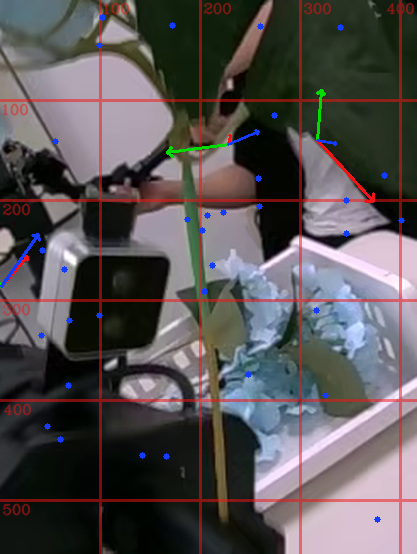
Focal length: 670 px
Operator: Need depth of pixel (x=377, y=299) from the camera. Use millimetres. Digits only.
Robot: 671
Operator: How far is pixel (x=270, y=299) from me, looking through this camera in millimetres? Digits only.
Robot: 714
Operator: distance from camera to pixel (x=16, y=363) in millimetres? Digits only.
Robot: 305
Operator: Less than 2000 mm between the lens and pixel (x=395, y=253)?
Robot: yes
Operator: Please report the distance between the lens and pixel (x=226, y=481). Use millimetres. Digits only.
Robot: 232
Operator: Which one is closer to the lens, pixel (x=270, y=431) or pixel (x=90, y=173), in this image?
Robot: pixel (x=270, y=431)
